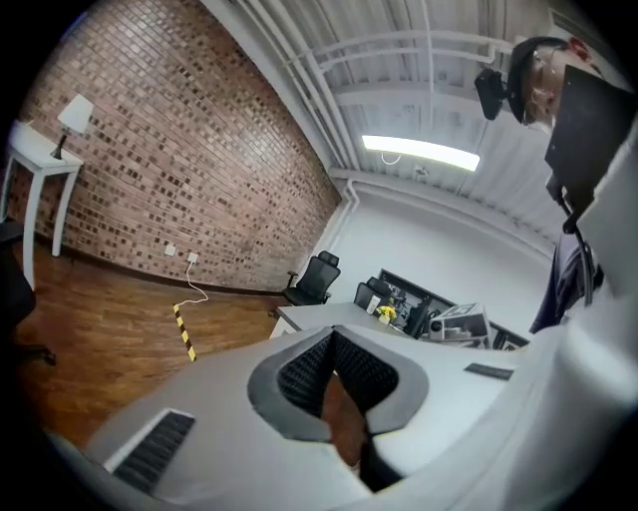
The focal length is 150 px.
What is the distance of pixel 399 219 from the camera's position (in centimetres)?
246.4

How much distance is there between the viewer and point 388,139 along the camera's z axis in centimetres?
119.0

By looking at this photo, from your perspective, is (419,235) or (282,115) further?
(419,235)

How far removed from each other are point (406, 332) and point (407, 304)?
0.463 m

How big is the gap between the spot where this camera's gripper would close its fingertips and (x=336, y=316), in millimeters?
888

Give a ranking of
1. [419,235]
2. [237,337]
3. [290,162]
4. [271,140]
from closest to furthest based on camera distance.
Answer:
[237,337] < [271,140] < [290,162] < [419,235]

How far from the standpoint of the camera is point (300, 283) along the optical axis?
2.133m

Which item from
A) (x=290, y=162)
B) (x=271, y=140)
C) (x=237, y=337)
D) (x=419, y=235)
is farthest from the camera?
(x=419, y=235)

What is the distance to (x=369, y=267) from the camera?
7.867 ft

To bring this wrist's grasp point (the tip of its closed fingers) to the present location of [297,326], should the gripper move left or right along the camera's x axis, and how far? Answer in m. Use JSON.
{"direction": "left", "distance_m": 0.141}

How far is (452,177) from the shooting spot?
1.677 m

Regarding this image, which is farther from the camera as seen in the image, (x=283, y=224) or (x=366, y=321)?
(x=283, y=224)

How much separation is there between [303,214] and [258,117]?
145.5 centimetres

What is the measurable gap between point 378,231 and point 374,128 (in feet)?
5.270

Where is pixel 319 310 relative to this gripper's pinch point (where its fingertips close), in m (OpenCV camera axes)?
(-0.076, 0.316, 0.746)

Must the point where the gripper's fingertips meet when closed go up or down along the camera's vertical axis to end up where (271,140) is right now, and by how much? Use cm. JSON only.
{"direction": "up", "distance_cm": 126.3}

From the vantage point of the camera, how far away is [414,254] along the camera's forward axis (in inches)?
86.75

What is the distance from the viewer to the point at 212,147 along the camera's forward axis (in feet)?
3.175

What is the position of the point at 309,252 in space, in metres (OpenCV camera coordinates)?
(-0.413, 0.053, 2.888)

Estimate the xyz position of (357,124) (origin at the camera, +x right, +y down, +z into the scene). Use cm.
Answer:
(37.1, -176.2, 173.7)

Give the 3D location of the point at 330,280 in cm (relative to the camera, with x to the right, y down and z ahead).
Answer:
(-0.5, 45.9, 213.6)

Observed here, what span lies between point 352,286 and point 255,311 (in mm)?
1493

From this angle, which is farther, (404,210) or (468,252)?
(404,210)

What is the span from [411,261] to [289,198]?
2051mm

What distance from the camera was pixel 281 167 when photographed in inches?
65.21

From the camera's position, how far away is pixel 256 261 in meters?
1.939

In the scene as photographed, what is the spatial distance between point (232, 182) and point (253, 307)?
1.525 metres
